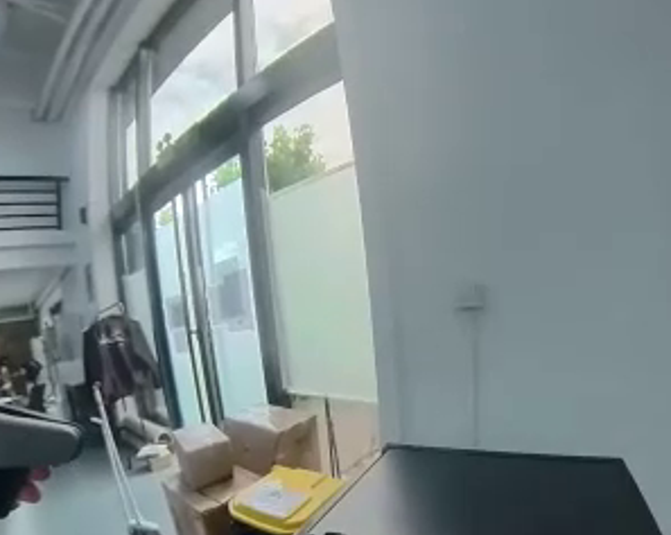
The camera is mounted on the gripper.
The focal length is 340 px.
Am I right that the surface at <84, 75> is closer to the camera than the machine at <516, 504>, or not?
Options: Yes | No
No
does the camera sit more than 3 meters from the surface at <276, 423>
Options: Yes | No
No
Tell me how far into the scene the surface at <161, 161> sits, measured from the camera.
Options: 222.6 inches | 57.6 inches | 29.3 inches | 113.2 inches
113.2 inches
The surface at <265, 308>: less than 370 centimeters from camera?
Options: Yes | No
Yes
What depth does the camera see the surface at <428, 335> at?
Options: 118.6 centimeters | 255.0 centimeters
118.6 centimeters
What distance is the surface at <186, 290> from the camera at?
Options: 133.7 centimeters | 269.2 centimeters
269.2 centimeters
